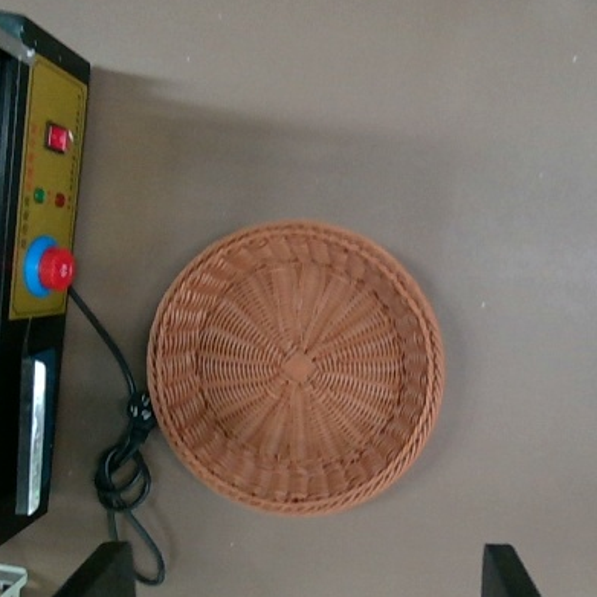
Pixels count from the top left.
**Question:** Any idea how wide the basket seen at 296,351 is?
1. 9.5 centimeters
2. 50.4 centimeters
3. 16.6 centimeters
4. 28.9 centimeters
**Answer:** 4. 28.9 centimeters

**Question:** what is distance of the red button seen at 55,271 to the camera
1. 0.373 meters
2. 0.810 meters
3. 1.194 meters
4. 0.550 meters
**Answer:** 4. 0.550 meters

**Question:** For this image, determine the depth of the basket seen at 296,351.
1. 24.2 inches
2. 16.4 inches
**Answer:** 1. 24.2 inches

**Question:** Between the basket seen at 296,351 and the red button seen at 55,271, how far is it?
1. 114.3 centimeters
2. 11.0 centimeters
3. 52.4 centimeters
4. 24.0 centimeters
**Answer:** 4. 24.0 centimeters

